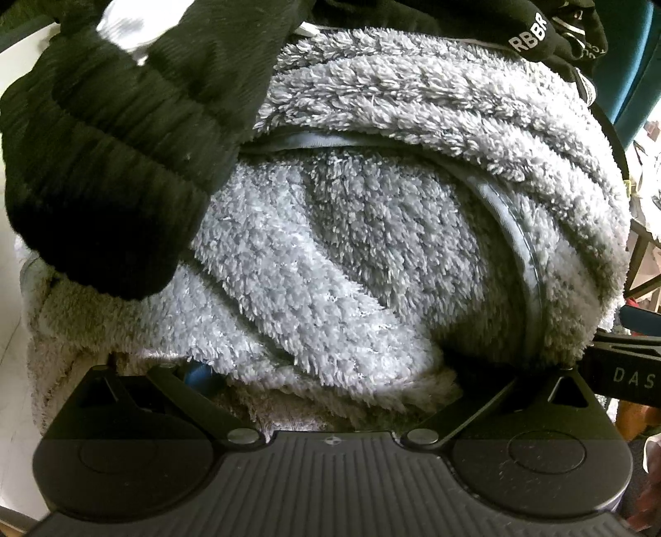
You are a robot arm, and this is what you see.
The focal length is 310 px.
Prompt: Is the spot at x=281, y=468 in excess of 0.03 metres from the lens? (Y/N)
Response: Y

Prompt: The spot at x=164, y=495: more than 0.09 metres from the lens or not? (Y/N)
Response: N

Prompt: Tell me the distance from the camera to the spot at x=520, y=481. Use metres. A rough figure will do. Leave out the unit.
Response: 0.04

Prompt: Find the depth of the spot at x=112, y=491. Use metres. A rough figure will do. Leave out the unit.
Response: 0.03

